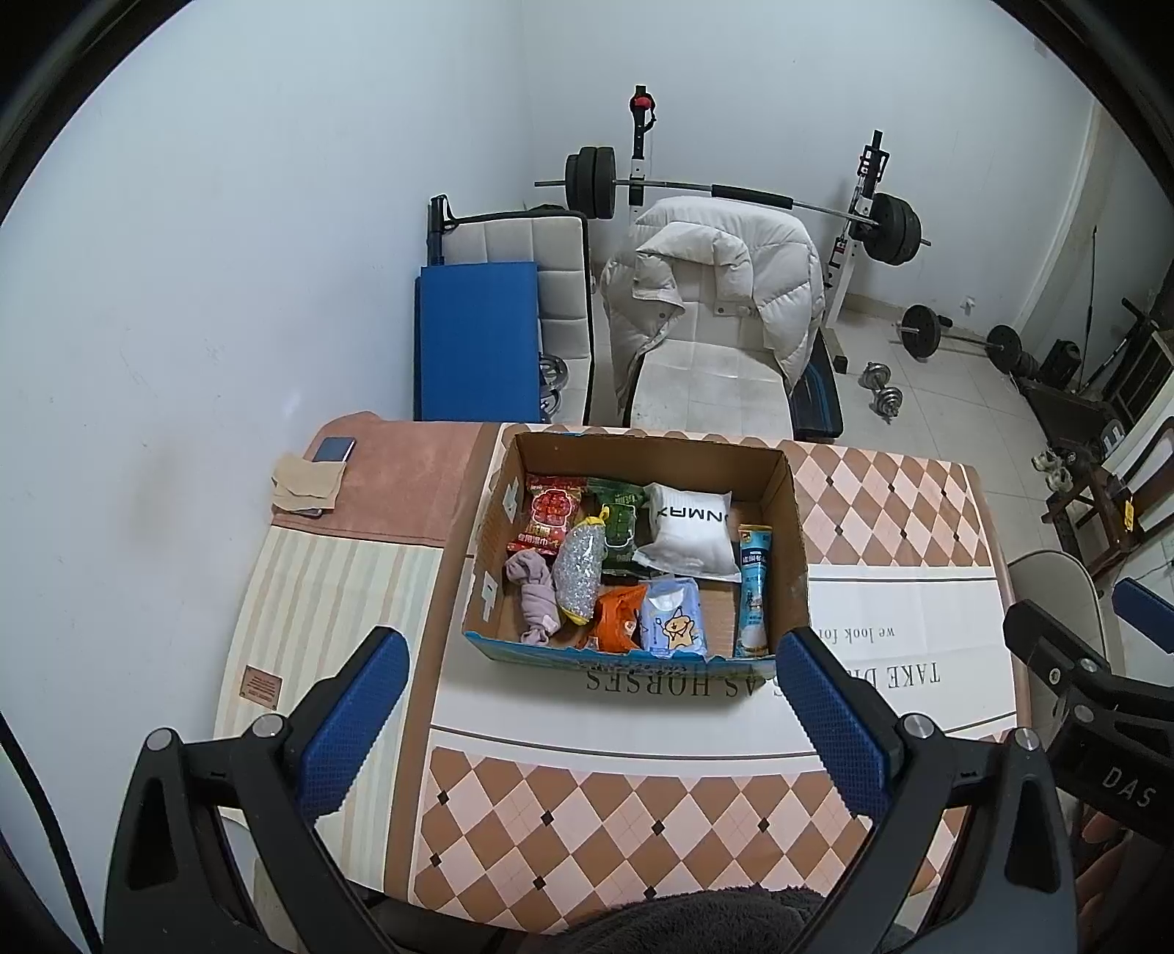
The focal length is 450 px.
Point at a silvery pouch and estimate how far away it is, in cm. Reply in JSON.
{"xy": [579, 573], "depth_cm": 48.0}
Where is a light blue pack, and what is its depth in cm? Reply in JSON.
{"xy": [672, 617], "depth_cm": 48.5}
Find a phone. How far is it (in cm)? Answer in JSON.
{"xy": [333, 450], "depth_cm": 67.7}
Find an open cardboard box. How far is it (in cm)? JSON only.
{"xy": [797, 544], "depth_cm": 44.9}
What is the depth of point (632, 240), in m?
1.03
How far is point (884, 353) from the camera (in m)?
1.88
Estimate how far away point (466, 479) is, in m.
0.64
